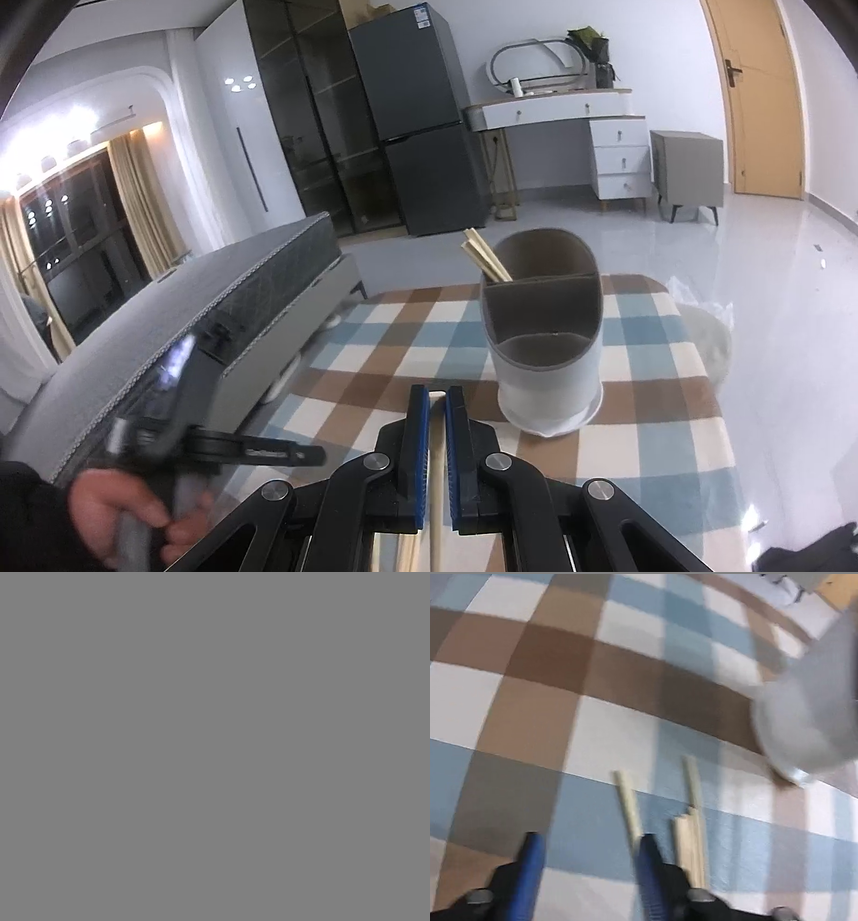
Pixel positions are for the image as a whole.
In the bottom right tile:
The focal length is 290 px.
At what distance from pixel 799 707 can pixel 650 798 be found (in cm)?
13.9

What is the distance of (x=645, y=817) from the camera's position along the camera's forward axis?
177 millimetres

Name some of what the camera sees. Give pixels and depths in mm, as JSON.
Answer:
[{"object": "checked table", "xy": [504, 696], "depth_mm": 171}]

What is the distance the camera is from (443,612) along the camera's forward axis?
0.177m

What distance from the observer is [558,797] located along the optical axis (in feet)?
0.527

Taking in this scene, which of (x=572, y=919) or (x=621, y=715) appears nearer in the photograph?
(x=572, y=919)

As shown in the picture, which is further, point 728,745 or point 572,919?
point 728,745

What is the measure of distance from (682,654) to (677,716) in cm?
7.0

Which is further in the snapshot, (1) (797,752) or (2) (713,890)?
(1) (797,752)

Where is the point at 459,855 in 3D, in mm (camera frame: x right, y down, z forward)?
(-98, 58, 125)

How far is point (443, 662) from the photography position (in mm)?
162

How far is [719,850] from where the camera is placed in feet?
0.620

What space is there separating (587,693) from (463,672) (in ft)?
0.292

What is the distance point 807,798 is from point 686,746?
0.146 m

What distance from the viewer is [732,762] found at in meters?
0.224

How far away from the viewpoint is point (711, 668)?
0.849 feet

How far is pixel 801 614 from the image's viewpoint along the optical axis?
1408 millimetres

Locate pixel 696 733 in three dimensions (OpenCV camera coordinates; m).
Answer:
(0.040, -0.011, 0.219)
